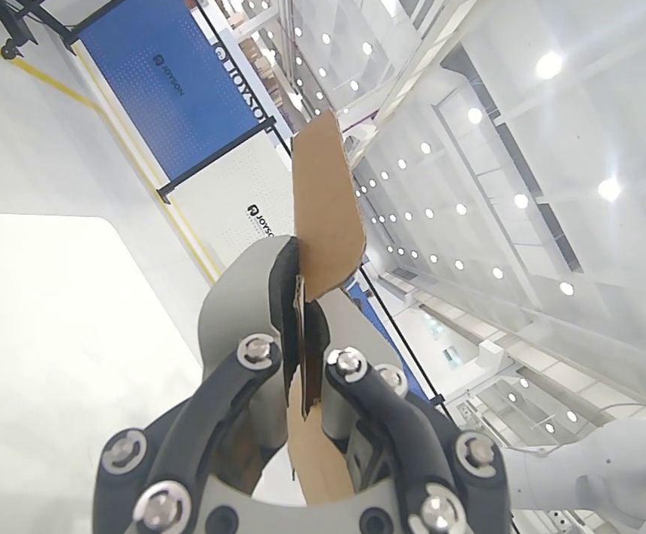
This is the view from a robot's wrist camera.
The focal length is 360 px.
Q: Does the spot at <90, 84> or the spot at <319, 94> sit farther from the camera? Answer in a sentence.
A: Of the spot at <90, 84> and the spot at <319, 94>, the one with the larger depth is the spot at <319, 94>.
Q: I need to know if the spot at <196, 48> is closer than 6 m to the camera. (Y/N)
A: Y
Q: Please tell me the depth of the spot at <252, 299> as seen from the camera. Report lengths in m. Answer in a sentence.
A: Relative to the camera, the spot at <252, 299> sits at a depth of 0.11 m.
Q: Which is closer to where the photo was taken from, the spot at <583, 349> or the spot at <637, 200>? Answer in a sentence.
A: Checking the spot at <583, 349> against the spot at <637, 200>, the one with less depth is the spot at <637, 200>.
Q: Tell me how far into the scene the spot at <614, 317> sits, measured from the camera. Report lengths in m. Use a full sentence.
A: The distance between the camera and the spot at <614, 317> comes out to 4.77 m.
